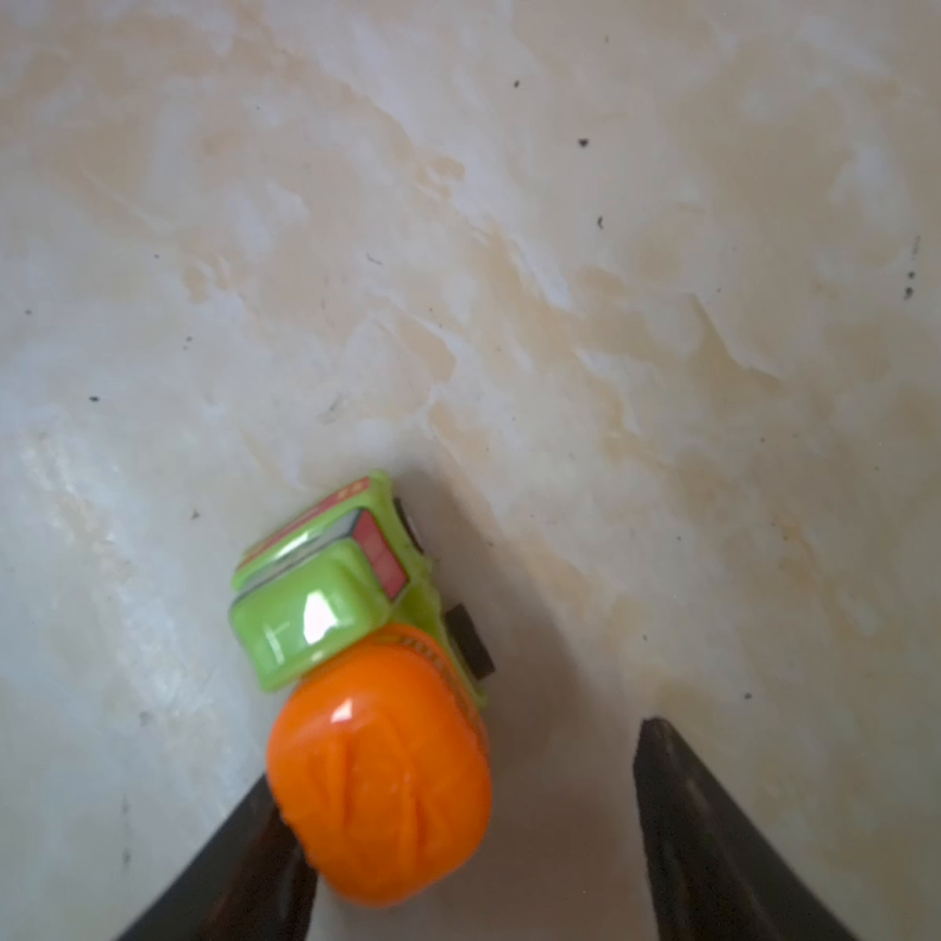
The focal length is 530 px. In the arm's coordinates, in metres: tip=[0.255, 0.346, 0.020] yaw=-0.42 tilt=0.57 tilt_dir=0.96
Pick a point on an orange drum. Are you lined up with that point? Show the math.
Orange drum: pixel (368, 692)
Spot straight below the gripper: (478, 747)
Error right in the picture ≈ -0.016 m
Error up in the picture ≈ 0.019 m
Picture right, in the arm's axes = (cos(yaw), sin(yaw)) = (cos(-0.42), sin(-0.42)) = (0.913, -0.408)
Picture up, in the arm's axes = (-sin(yaw), cos(yaw)) = (0.408, 0.913)
Move = error right * picture right + error up * picture up = -0.016 * (0.913, -0.408) + 0.019 * (0.408, 0.913) = (-0.007, 0.024) m
Target = tip + move = (0.255, 0.346) + (-0.007, 0.024) = (0.248, 0.370) m
Distance to move = sqrt((-0.007)^2 + 0.024^2) = 0.025 m
Lined up (within 0.02 m)? 0.025 >= 0.02, so no
